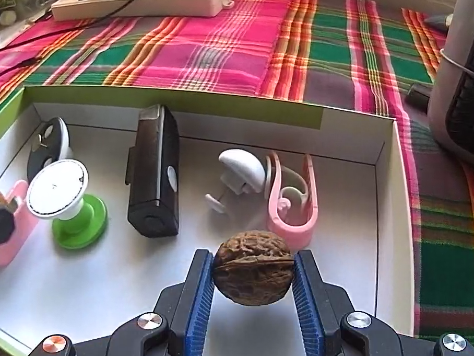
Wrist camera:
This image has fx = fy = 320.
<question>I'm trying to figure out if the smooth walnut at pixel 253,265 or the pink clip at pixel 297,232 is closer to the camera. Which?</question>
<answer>the smooth walnut</answer>
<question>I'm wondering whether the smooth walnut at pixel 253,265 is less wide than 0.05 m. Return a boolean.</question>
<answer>true</answer>
